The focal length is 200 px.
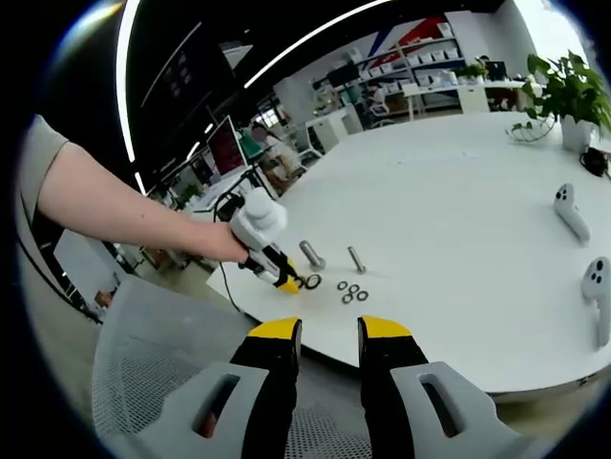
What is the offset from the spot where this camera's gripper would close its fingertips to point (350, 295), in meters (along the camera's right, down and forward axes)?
(0.037, 0.055, 0.192)

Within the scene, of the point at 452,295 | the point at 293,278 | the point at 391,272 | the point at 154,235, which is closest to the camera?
the point at 154,235

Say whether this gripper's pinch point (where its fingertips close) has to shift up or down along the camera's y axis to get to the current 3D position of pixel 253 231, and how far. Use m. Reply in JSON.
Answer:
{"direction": "up", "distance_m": 0.052}

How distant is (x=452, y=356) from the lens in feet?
0.553

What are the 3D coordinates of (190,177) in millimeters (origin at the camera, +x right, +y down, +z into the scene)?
(-3554, -1410, 4517)

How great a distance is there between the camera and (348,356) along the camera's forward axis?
23.6 cm

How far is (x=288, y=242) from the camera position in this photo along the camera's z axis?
1.765ft

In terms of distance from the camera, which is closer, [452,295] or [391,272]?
[452,295]

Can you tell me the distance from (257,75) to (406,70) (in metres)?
3.797

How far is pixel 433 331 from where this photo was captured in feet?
0.680

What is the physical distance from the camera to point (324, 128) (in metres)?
3.422

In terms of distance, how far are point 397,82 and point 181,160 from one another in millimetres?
6289

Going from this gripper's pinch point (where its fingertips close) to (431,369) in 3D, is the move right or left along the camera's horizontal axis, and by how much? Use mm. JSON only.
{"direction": "right", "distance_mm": 28}

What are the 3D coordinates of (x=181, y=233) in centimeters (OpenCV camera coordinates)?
(-19.1, 0.6, 22.8)

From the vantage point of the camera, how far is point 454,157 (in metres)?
0.490

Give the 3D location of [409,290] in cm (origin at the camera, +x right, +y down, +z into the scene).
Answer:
(13.2, 9.2, 27.5)

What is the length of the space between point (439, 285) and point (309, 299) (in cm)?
22.3

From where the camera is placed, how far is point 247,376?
53 millimetres

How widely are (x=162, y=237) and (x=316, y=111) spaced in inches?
215.28

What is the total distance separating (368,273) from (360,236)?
10.5 cm

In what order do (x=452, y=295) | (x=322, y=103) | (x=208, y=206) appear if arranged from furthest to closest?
(x=322, y=103)
(x=208, y=206)
(x=452, y=295)

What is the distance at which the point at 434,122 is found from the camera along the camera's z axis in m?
0.802

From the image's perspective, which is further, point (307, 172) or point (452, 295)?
point (307, 172)

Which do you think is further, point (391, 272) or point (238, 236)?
point (391, 272)

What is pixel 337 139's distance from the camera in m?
3.415

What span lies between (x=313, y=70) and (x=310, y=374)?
6.168 m

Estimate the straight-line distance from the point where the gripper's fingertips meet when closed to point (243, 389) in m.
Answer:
0.089
